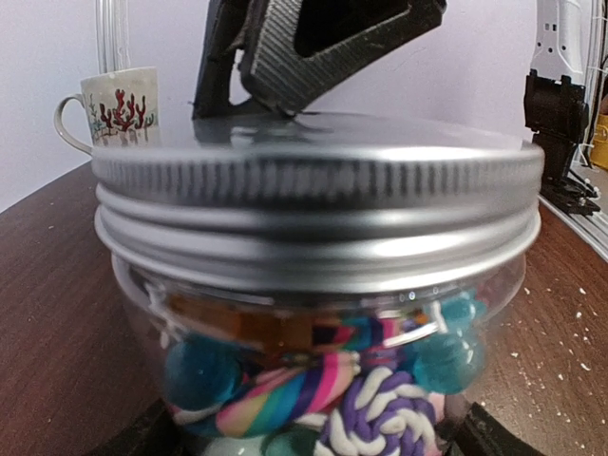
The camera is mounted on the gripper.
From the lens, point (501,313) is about 163 mm away.
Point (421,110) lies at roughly 537 mm from the camera.
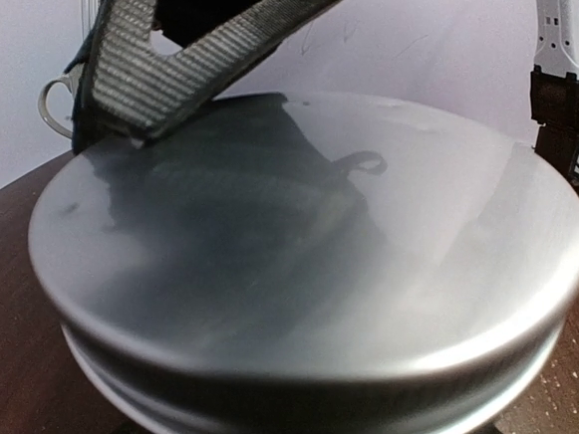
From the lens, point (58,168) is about 407 mm away.
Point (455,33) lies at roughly 483 mm from the camera.
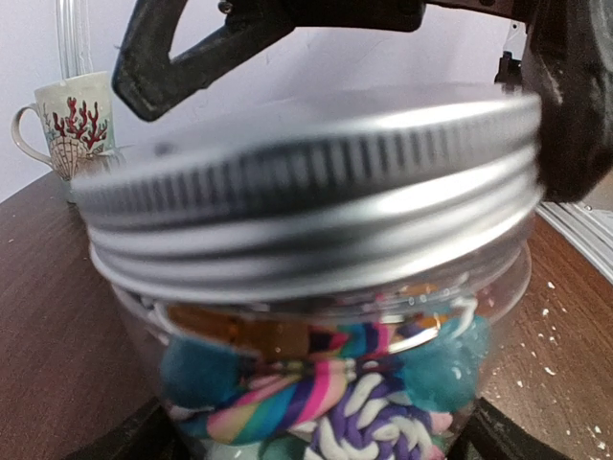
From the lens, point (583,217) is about 270 mm away.
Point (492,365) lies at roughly 131 mm from the camera.
